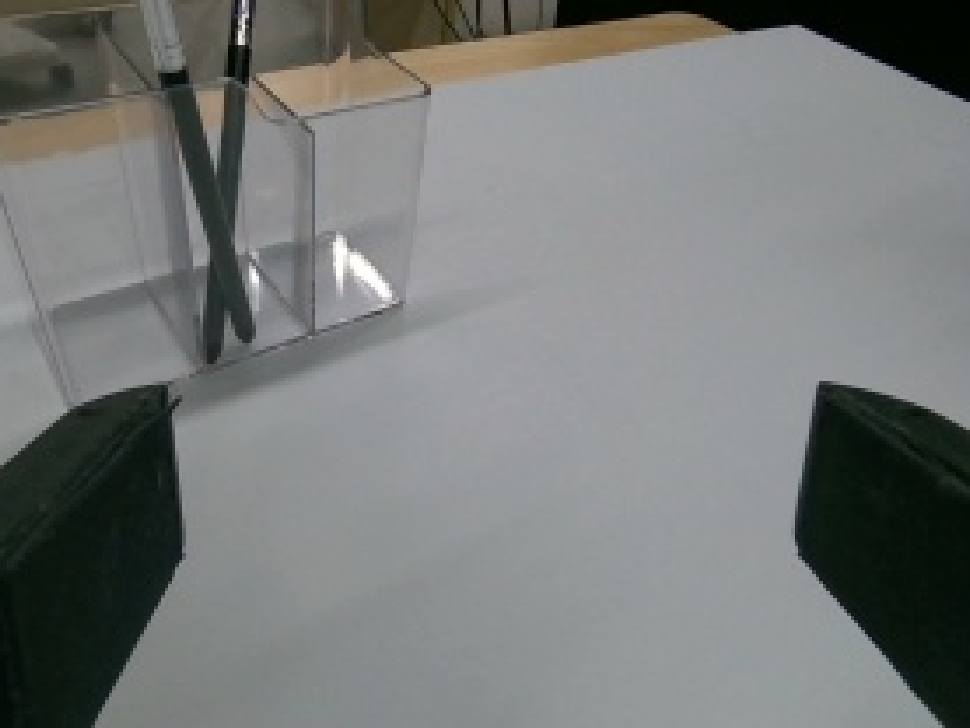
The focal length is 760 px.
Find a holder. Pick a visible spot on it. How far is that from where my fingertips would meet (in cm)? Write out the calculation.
Where the fingertips would meet: at (475, 427), depth ≈ 11.4 cm
Holder: at (313, 148), depth ≈ 22.1 cm
Forward = object depth − fingertip depth = 22.1 − 11.4 = 10.7 cm
Right of the fingertips ≈ -3.8 cm
Down from the fingertips ≈ -7.4 cm
Total distance = √(forward² + right² + down²) = √(10.7² + (-3.8)² + (-7.4)²) = 13.6 cm
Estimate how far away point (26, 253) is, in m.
0.197
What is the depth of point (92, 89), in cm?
22.5
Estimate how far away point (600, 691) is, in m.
0.191
